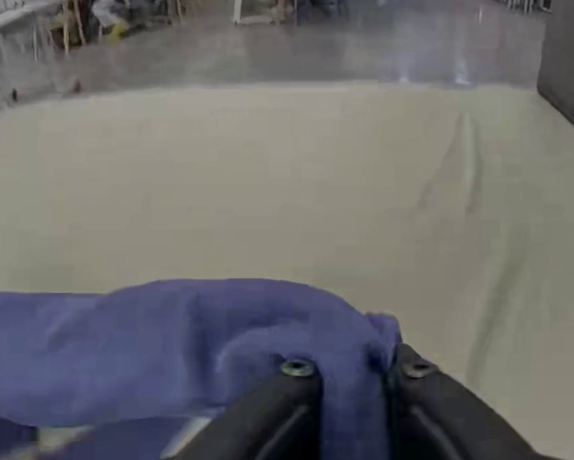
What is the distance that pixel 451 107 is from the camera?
2.854ft

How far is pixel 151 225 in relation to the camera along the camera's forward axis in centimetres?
62.7

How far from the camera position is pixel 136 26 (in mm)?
4039

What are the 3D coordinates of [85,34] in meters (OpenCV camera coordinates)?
(-2.625, -2.294, 4.054)

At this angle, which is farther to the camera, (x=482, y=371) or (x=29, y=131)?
(x=29, y=131)

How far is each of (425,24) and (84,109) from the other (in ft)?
12.75

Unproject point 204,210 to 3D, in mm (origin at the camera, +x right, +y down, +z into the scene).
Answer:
(-139, -31, 646)

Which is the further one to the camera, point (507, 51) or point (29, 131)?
point (507, 51)

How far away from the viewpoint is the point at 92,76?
9.894 feet

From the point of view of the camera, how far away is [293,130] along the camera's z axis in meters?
0.83

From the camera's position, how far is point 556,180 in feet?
1.99

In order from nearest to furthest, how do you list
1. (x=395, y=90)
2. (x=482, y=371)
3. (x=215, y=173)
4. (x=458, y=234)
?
(x=482, y=371), (x=458, y=234), (x=215, y=173), (x=395, y=90)

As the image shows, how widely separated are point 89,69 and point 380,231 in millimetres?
3652

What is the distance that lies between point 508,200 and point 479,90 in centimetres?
51.2

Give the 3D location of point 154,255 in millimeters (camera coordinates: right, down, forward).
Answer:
(-203, 41, 575)

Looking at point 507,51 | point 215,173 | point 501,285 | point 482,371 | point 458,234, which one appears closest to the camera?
point 482,371

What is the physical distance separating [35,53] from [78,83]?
2.23m

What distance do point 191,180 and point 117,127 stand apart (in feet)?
1.25

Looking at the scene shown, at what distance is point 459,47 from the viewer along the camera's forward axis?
3025 mm

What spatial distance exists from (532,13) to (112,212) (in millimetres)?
6336

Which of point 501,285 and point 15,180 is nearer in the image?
point 501,285

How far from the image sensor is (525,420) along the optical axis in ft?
1.06

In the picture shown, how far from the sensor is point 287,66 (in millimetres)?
2765
